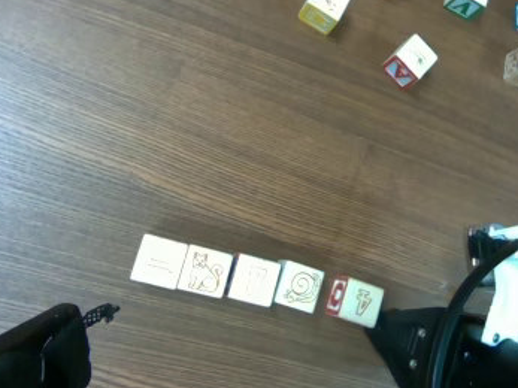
How far should you strafe to line up with the white cube at (x=302, y=278)? Left: 1.6 centimeters
gripper pushed 8 centimeters where it points... still short of the white cube at (x=302, y=278)? Yes
